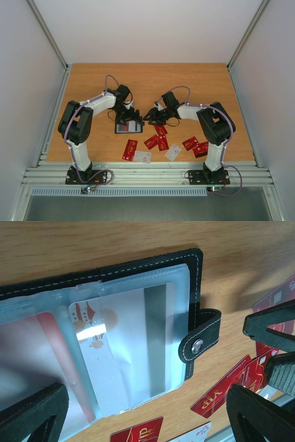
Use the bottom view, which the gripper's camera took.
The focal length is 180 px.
please estimate depth for the holder at x=138, y=267
Answer: 87 millimeters
Camera distance of point x=242, y=297?
Answer: 137 millimeters
What's the length of the vector from the holder at x=138, y=267 to point x=242, y=251?
Answer: 73 millimeters
Which is closest to the camera between point x=161, y=329 and point x=263, y=374?
Answer: Point x=161, y=329
Guess how far the white credit card at x=134, y=341 is from the lens.
Answer: 100 millimeters
